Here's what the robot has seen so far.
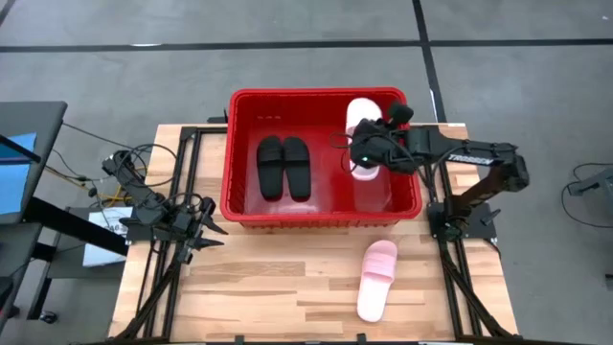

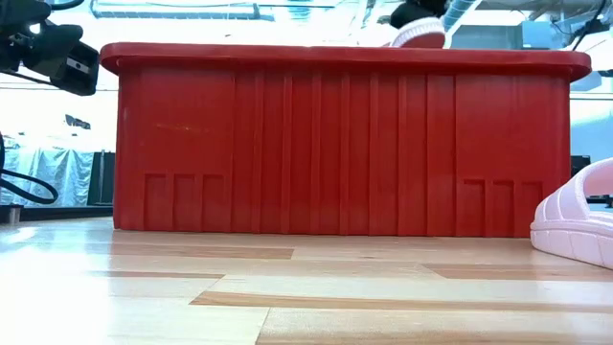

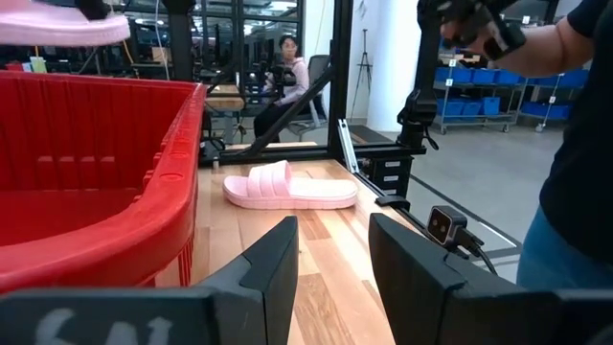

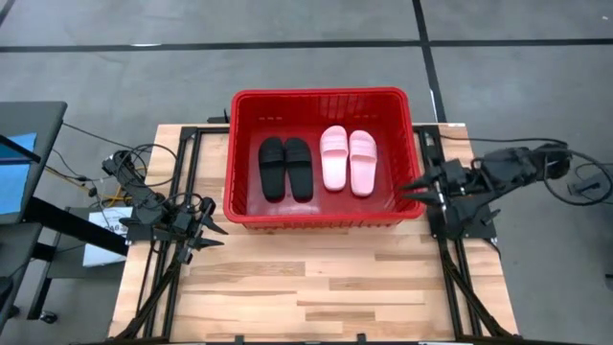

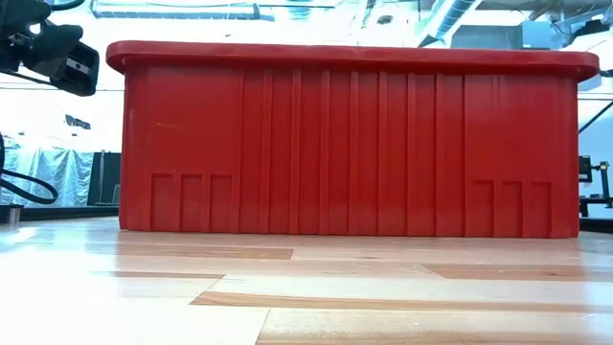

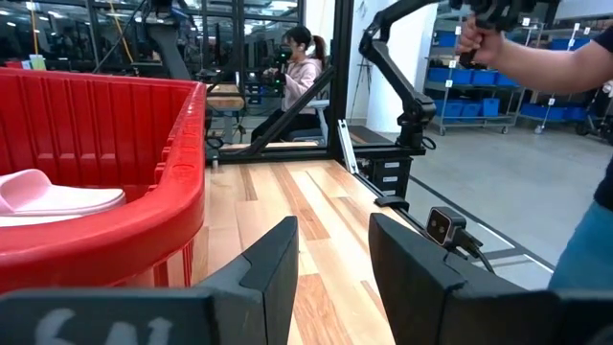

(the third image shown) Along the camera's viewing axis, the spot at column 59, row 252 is 79 mm out.
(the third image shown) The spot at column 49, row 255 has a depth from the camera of 77 mm.
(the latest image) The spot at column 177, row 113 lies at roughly 575 mm from the camera.
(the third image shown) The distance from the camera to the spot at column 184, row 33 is 639 mm.
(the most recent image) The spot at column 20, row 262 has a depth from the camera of 75 mm.
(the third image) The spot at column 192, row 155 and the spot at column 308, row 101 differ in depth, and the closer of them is the spot at column 192, row 155.
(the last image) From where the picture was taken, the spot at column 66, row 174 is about 564 mm away.
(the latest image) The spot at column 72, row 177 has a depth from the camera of 569 mm.
